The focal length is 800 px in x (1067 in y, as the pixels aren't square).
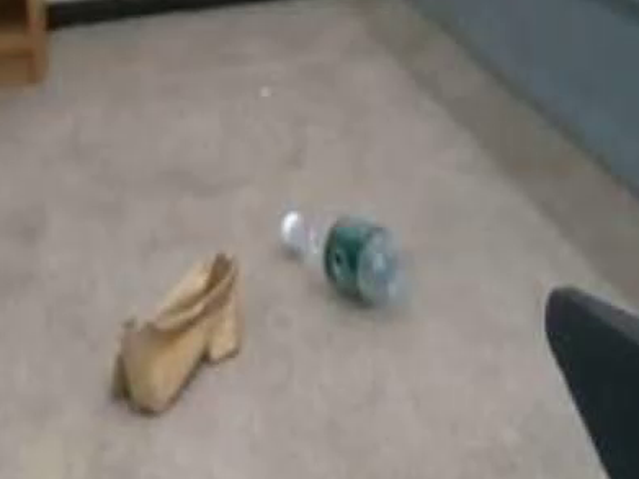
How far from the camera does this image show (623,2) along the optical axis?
1.068m

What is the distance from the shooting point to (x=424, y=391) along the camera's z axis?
0.789 meters

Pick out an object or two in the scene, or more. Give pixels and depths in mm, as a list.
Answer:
- green label [350, 255]: 870 mm
- tan paper bag [178, 332]: 781 mm

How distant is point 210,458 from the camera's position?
0.698 meters

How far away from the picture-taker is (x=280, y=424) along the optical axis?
2.425 ft

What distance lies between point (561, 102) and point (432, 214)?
0.301 metres

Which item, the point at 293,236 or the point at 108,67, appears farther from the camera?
the point at 108,67

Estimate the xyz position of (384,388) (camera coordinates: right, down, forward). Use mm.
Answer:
(58, 107, 791)

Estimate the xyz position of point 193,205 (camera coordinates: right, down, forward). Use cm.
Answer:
(-17.5, -3.6, 108.7)

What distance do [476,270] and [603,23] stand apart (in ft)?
1.066

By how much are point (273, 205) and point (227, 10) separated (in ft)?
2.733

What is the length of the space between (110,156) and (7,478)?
0.613 metres

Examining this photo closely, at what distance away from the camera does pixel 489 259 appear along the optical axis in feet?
3.245

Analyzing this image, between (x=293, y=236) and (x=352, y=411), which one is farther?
(x=293, y=236)

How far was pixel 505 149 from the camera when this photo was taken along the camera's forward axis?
123.3cm

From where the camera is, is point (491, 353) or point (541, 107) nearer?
point (491, 353)

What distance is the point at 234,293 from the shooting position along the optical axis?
2.794ft

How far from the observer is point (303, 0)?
74.07 inches
